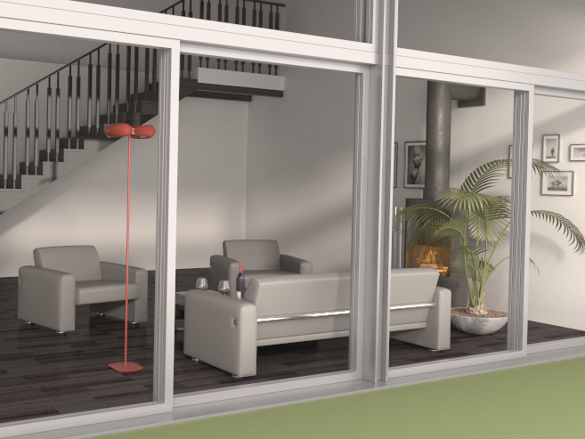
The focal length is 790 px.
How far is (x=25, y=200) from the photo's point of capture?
10.7 metres

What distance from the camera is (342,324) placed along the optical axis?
6.19m

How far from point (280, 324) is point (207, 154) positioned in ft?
22.8

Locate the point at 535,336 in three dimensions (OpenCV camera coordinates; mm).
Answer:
(2267, 1089, 7619)

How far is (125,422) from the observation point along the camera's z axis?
444 centimetres

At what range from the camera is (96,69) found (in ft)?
33.7

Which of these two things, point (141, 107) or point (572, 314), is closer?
point (572, 314)

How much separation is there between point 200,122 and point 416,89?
12.8 feet

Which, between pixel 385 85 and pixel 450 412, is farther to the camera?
pixel 385 85

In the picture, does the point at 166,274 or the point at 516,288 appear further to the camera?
the point at 516,288

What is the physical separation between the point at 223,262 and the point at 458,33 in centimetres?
379

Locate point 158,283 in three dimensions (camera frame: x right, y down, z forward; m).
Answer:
(-0.80, 0.38, 4.69)

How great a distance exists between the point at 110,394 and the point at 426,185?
15.7 feet

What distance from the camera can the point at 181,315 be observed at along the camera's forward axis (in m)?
7.28

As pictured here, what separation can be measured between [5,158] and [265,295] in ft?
17.6

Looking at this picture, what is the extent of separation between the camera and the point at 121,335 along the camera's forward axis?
6969 millimetres

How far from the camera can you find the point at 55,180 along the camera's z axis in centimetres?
1099

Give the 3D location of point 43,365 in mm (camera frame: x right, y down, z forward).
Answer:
(-1845, 1082, 5761)

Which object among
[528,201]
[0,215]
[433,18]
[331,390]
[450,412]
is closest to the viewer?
[450,412]

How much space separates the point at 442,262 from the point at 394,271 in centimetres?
247

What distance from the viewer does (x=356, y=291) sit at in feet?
18.4

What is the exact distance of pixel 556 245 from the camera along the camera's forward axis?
27.0ft

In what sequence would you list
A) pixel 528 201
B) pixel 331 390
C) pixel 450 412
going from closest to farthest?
pixel 450 412, pixel 331 390, pixel 528 201
